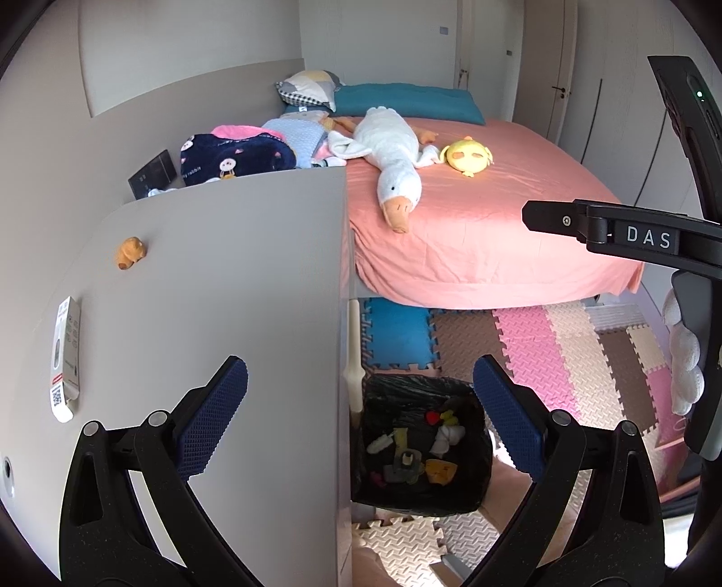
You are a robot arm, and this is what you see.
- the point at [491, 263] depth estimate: 90.2 cm
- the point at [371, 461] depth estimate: 70.7 cm
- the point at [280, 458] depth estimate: 14.4 cm
